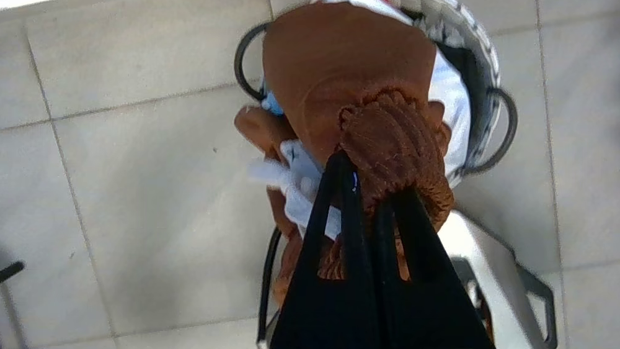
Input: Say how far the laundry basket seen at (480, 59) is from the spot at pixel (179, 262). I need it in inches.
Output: About 35.6 inches
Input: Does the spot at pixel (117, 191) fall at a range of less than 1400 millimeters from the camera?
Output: Yes
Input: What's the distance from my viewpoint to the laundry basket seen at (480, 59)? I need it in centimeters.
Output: About 63.3 centimeters
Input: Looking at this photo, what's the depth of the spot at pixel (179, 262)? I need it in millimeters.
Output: About 1120 millimeters
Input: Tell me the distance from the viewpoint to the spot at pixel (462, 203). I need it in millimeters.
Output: About 1016 millimeters
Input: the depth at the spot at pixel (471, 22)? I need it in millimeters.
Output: About 596 millimeters
